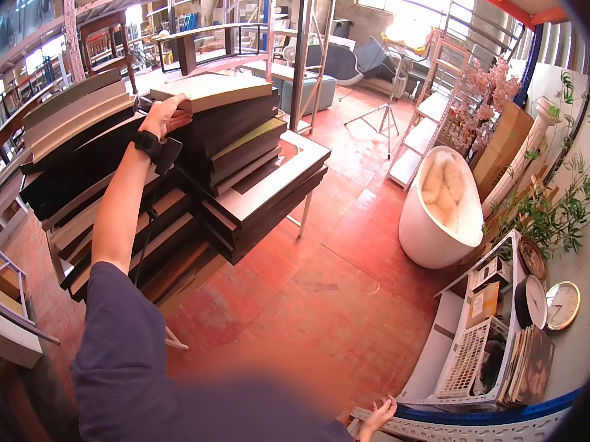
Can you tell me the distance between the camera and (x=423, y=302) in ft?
5.249

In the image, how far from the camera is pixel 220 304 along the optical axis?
1.504 metres

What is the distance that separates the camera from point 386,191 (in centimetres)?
235.2

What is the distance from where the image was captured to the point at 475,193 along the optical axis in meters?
1.777

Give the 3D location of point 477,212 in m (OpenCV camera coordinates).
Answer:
(1.680, -0.066, 1.594)

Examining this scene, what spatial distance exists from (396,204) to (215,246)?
6.482 ft

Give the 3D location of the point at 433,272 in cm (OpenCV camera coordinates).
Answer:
(128.1, 48.3, 177.8)

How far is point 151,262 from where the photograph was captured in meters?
0.657

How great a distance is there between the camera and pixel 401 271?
70.75 inches

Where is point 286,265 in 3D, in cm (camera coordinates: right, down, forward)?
(-6.3, 34.5, 176.2)

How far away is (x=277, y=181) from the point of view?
0.753 meters

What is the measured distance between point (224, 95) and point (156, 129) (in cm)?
18.5

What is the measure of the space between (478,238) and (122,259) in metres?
1.988

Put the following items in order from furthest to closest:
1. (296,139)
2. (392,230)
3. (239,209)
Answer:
(392,230)
(296,139)
(239,209)

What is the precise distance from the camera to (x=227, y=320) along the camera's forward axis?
4.689 ft

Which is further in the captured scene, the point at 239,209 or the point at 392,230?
the point at 392,230

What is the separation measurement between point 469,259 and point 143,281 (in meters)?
2.601

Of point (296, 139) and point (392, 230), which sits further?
point (392, 230)

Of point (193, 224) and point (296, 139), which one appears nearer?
point (193, 224)

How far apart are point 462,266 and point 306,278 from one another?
1.618m

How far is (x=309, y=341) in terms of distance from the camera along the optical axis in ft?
4.546

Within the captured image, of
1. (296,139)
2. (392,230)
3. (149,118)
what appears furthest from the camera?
(392,230)

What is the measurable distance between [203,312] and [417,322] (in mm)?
1629
